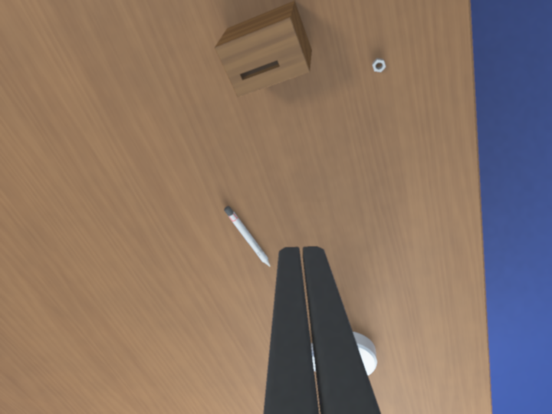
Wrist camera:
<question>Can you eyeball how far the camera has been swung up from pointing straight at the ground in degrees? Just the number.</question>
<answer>37</answer>
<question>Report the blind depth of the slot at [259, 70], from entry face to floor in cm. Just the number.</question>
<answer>0.8</answer>
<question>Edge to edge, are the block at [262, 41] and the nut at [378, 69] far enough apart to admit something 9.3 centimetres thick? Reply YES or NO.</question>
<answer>NO.</answer>
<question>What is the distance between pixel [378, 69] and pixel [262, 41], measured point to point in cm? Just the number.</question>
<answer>11.0</answer>
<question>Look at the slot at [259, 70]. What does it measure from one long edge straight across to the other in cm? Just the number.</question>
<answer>0.5</answer>
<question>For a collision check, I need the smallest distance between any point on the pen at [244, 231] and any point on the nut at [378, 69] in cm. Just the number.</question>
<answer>20.4</answer>
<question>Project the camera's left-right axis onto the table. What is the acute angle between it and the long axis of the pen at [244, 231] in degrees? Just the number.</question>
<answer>61</answer>
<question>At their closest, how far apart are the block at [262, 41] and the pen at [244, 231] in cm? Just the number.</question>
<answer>14.8</answer>
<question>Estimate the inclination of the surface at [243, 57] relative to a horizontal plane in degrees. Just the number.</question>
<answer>0</answer>
